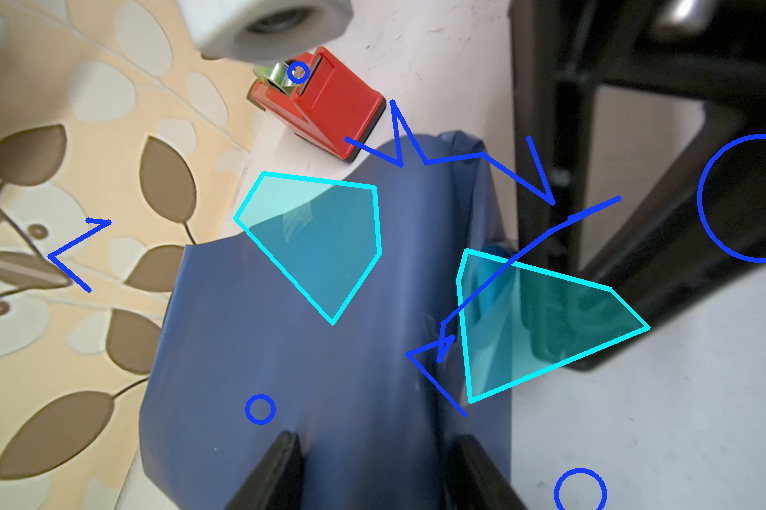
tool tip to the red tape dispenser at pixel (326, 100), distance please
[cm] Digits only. 24.3
